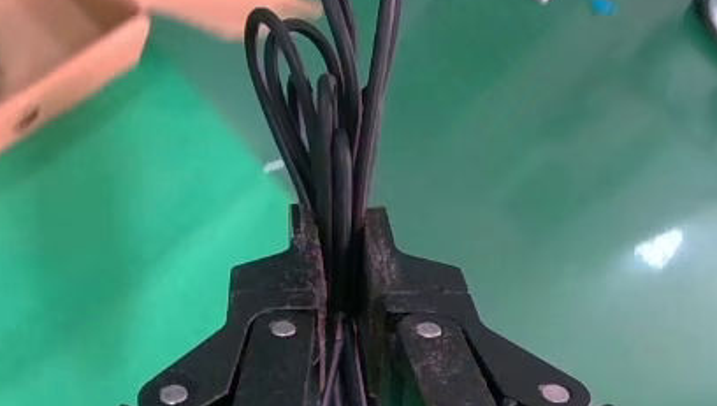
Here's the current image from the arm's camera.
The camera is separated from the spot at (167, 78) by 484 mm.
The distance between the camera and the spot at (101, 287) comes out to 413 mm.
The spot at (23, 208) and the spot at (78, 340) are 82 mm apart.
